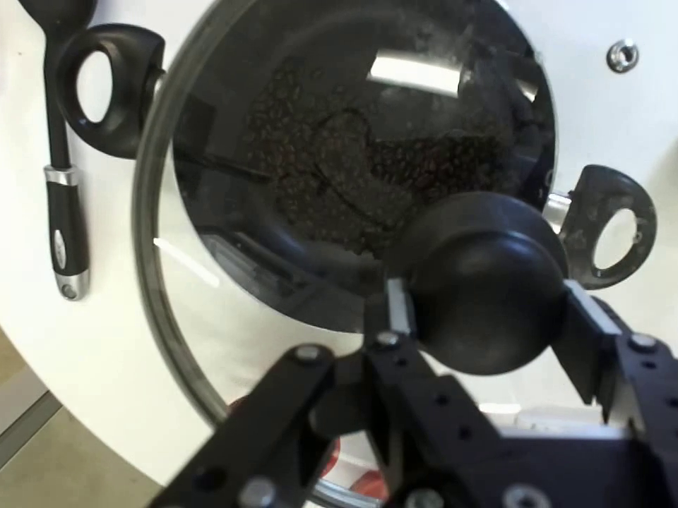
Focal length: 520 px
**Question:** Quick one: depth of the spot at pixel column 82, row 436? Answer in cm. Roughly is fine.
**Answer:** Around 143 centimetres.

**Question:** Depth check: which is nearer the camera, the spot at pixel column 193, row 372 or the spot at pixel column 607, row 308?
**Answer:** The spot at pixel column 607, row 308 is closer to the camera.

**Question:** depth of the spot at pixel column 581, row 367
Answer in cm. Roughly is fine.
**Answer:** 13 centimetres or so.

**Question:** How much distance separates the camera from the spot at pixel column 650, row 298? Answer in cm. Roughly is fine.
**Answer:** Estimated at 44 centimetres.

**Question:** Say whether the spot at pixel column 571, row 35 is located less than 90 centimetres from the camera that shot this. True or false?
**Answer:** True

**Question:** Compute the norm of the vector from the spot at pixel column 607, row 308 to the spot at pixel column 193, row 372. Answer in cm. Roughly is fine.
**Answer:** Close to 16 centimetres.

